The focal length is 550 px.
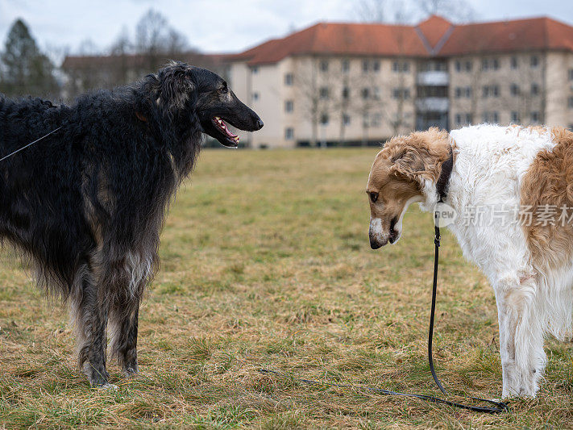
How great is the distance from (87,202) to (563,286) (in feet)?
11.0

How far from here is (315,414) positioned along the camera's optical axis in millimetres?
3583

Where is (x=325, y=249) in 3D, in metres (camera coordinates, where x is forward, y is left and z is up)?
(9.17, -0.66, -0.58)

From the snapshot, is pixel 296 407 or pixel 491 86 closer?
pixel 296 407

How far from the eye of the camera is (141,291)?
4436 mm

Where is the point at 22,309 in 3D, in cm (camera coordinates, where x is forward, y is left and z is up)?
(611, 293, -105)

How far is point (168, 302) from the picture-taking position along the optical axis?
21.0ft

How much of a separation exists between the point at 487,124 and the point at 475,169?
52 cm

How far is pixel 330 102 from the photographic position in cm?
6341

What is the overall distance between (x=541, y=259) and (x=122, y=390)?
298 cm

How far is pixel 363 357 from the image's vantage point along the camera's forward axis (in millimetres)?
4657

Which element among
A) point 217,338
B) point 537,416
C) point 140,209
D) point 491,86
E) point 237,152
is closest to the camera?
point 537,416

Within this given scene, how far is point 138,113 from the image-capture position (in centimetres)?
412

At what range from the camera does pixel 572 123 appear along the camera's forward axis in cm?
6205

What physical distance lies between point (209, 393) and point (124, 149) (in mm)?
1872

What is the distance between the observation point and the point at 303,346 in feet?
16.4

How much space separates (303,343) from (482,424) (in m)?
2.02

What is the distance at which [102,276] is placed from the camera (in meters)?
4.11

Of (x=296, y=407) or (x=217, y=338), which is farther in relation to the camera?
(x=217, y=338)

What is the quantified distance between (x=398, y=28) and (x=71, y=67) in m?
36.8

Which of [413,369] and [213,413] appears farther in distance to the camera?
[413,369]

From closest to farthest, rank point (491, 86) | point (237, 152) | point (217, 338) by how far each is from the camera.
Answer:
point (217, 338) → point (237, 152) → point (491, 86)

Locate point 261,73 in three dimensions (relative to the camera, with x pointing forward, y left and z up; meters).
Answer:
(66.33, 3.01, 17.03)
